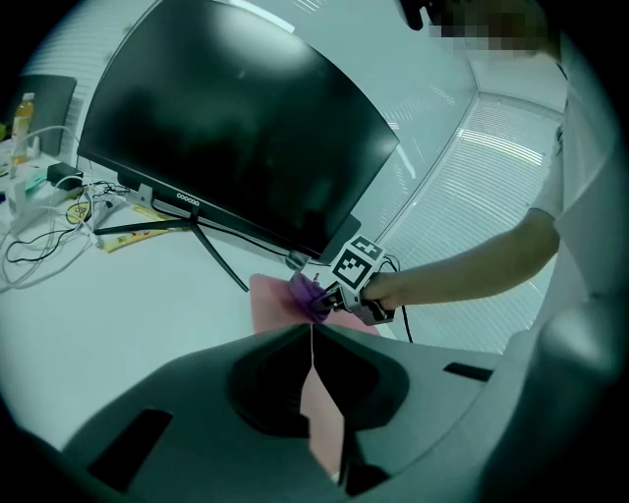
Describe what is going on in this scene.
A person reaches over a white table holding a device with black-and-white square markers, next to something purple on a pink mat. A large monitor on a dark stand is behind it, with cables, a bottle and other clutter on the left. Dark gripper jaws fill the bottom of the view.
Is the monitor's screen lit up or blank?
Blank and dark
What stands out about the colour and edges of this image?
Greenish tint with dark, rounded corners
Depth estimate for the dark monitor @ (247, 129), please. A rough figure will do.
about 19 cm
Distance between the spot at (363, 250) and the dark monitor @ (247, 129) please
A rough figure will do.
about 27 cm
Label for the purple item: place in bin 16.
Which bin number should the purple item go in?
The purple item should go in bin 16.
